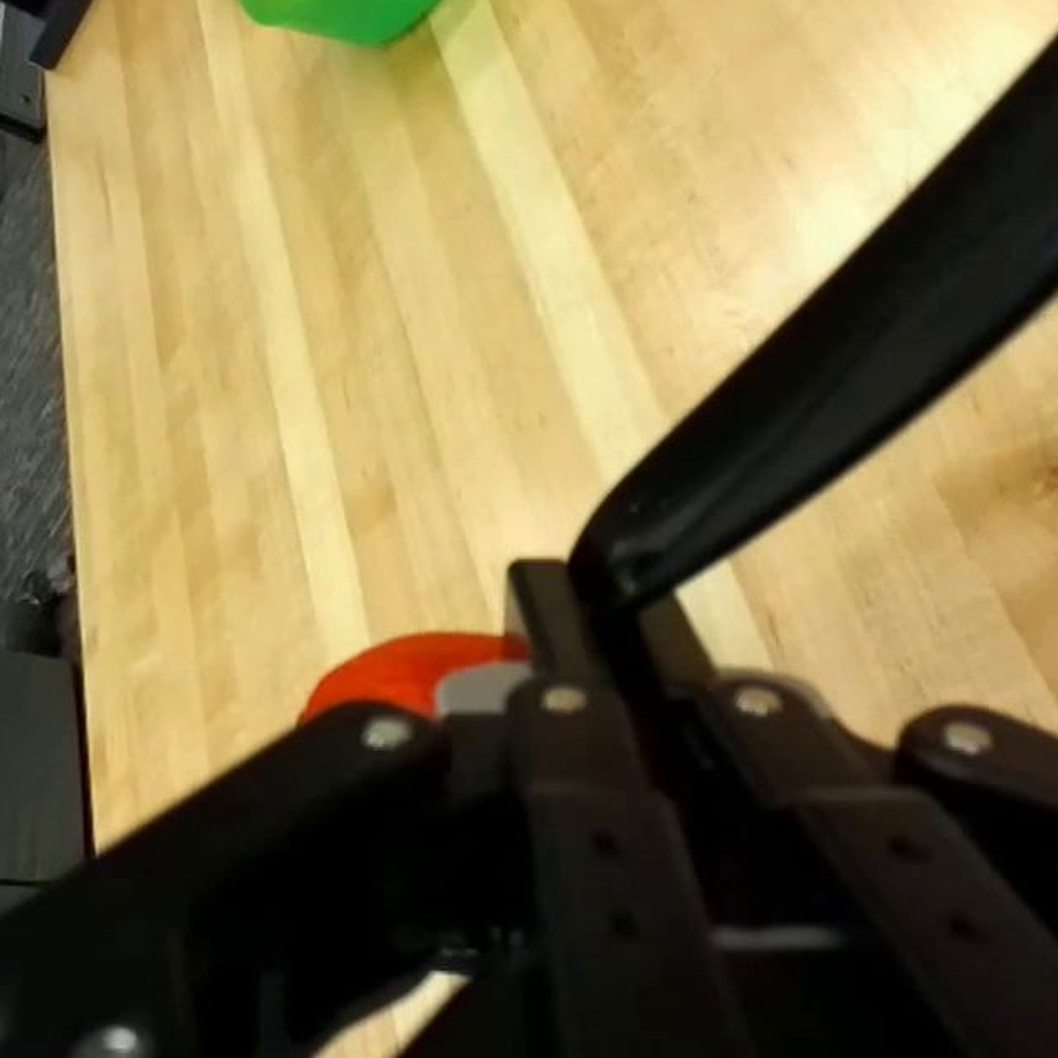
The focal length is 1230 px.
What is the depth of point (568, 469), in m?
0.36
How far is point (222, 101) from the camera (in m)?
0.61
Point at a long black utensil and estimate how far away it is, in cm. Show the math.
Pixel: (978, 264)
Endpoints: (927, 176), (1053, 298)
Apparent span = √((1053 − 927)² + (298 − 176)²) = 175 px
True span ≈ 1.4 cm
Distance from the camera = focal length × true span / apparent span = 1230 × 1.4 / 175 = 9.8 cm
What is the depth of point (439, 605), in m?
0.39
